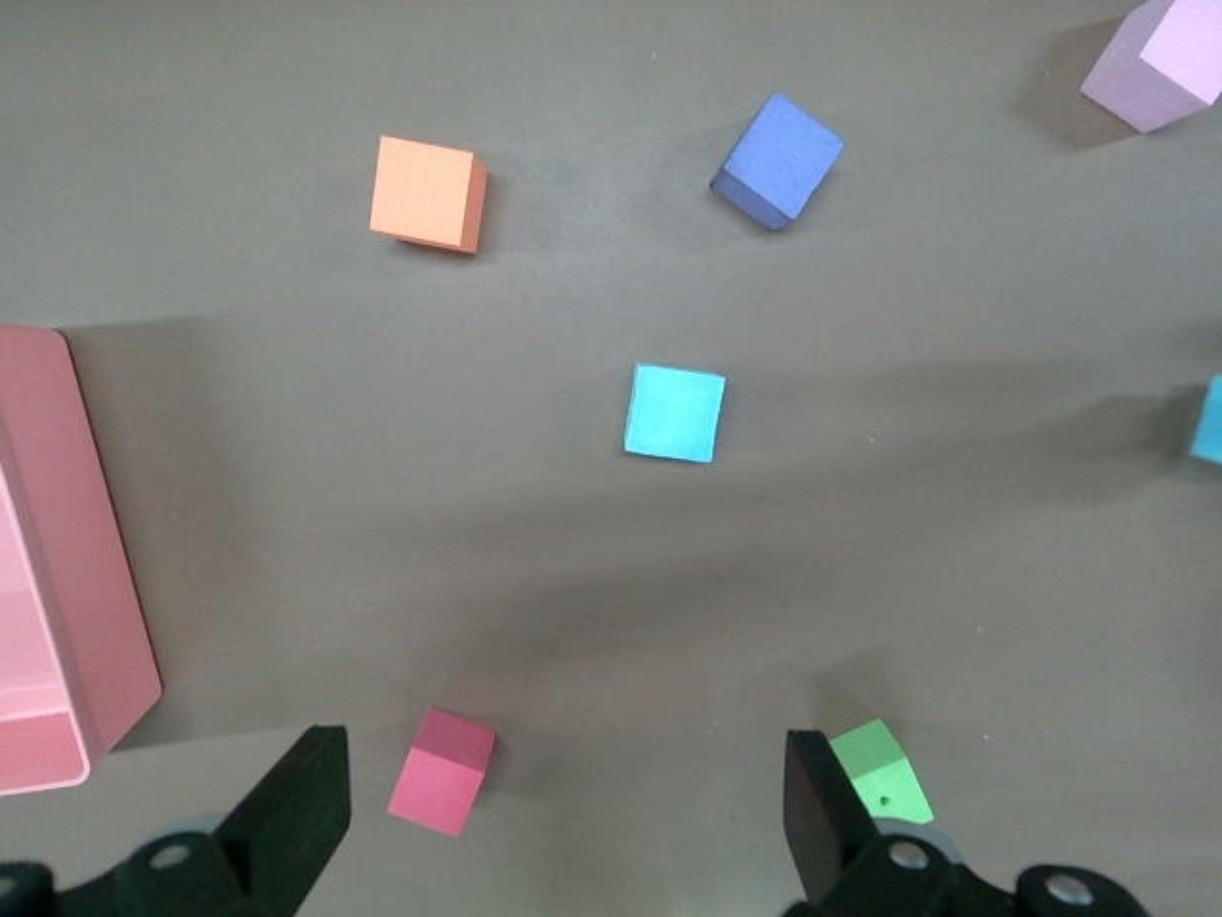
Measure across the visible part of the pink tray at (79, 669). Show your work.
Actual size ≈ 28.0 cm
Edges: (80, 390), (80, 782)
Size in the image = 782 - 390 = 392 px
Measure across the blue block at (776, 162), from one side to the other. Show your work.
Actual size ≈ 5.8 cm
Edges: (740, 137), (814, 189)
Size in the image = sqrt((814 - 740)^2 + (189 - 137)^2) = 90 px
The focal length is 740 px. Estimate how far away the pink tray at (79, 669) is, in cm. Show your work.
Distance = focal length * actual size / size in the image = 740 * 28.0 / 392 = 52.9 cm
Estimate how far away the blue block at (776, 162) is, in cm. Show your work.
Distance = focal length * actual size / size in the image = 740 * 5.8 / 90 = 47.7 cm
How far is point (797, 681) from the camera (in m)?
0.61
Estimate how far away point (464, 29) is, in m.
0.52
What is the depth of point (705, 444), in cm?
51.1
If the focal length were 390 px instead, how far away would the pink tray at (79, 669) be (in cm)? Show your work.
Distance = focal length * actual size / size in the image = 390 * 28.0 / 392 = 27.9 cm
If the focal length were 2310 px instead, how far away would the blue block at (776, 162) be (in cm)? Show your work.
Distance = focal length * actual size / size in the image = 2310 * 5.8 / 90 = 148.9 cm
